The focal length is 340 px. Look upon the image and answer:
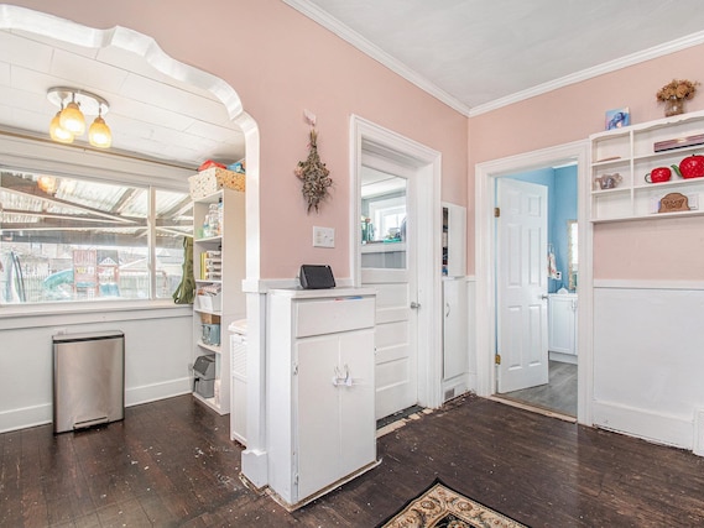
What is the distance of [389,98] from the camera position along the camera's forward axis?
2.62 m

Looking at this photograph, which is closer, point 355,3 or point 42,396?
point 355,3

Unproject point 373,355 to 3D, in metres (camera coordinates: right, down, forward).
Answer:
(0.13, 0.55, 2.07)

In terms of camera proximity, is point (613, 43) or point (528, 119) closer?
point (613, 43)

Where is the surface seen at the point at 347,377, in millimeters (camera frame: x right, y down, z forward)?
(-27, 641, 1928)

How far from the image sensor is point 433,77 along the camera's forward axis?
2835 mm

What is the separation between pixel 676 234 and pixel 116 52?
3720 mm

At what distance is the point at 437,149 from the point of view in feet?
10.0

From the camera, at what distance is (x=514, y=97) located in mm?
3092

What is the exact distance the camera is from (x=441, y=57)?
2553 mm

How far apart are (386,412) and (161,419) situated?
1.86 metres

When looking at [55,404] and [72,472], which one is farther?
[55,404]

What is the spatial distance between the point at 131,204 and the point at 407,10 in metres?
3.05

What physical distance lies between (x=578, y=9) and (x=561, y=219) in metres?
3.55

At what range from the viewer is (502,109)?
3198 mm

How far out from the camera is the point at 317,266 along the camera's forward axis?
2021 mm

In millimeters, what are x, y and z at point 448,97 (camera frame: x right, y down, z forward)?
(885, -1529, 3132)

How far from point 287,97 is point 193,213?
1890 mm

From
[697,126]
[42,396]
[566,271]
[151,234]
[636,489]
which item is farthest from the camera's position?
[566,271]

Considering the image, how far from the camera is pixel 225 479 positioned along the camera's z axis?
1.98 metres

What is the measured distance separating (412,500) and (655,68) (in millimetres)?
3302

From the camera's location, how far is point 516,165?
3.08 metres

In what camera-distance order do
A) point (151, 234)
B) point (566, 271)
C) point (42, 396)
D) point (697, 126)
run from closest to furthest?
1. point (697, 126)
2. point (42, 396)
3. point (151, 234)
4. point (566, 271)
